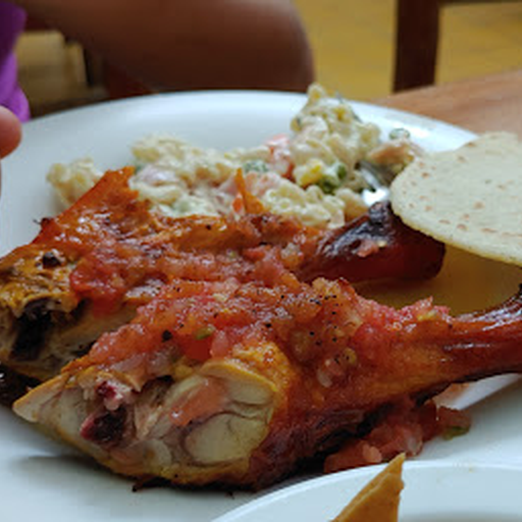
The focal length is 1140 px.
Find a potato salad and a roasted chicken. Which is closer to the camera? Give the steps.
Potato salad: at (268, 168), depth ≈ 37.9 cm
Roasted chicken: at (296, 372), depth ≈ 25.2 cm
Depths: 25.2 < 37.9
Answer: roasted chicken
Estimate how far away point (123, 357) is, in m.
0.249
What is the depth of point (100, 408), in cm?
24.5
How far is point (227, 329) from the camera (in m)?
0.253
